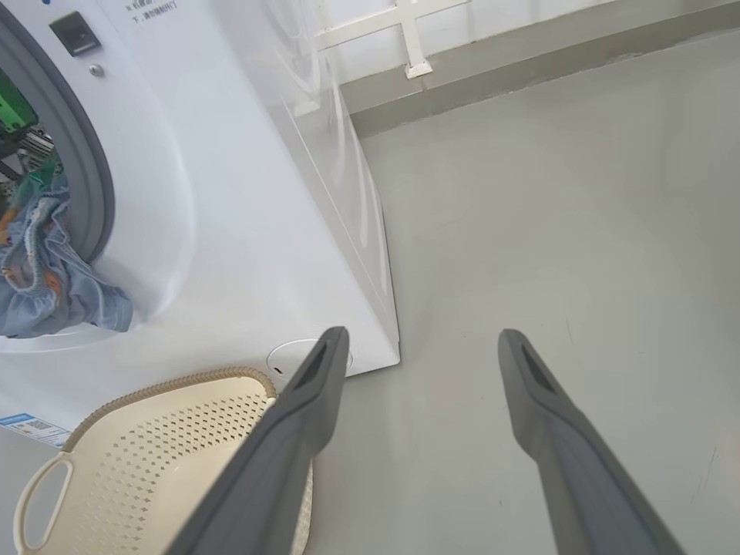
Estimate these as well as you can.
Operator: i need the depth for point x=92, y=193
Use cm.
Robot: 32.4 cm
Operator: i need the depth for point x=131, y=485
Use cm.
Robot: 50.0 cm
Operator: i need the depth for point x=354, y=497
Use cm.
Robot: 42.0 cm
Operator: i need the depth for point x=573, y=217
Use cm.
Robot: 58.5 cm
